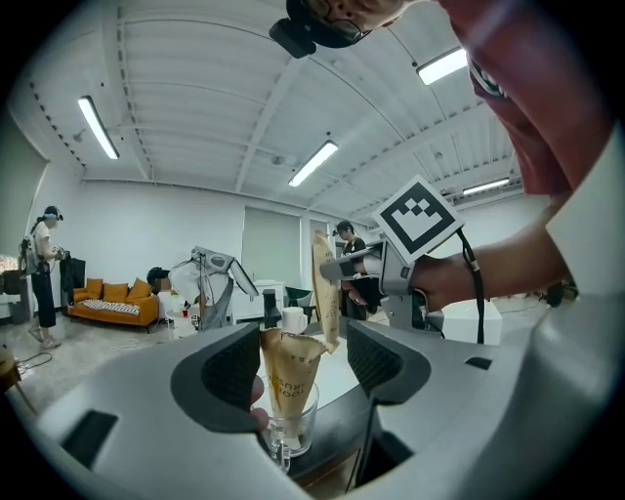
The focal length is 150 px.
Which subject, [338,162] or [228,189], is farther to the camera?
[228,189]

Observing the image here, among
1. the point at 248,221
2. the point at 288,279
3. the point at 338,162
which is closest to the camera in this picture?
the point at 338,162

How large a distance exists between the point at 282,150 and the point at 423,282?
2524 millimetres

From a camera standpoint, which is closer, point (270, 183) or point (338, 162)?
point (338, 162)

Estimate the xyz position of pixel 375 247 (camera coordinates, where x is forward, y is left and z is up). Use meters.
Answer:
(0.158, -0.075, 0.003)

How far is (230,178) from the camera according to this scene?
2600 mm

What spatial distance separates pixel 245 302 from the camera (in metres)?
2.369

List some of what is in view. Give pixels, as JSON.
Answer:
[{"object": "cup", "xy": [292, 430]}, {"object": "wrapped toothbrush", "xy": [285, 376]}]

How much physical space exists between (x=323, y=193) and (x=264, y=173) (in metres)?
1.405

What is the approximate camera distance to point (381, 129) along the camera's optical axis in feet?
5.087

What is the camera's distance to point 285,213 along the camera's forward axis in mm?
3658

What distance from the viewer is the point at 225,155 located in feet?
6.467

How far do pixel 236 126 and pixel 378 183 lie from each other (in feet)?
9.250

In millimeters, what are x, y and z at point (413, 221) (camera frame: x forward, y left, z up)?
(117, -96, 26)

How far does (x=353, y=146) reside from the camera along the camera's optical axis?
76.30 inches

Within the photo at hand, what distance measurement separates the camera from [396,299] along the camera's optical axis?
15.3 cm

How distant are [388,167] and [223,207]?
3.352m

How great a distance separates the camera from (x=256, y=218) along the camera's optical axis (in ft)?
10.610
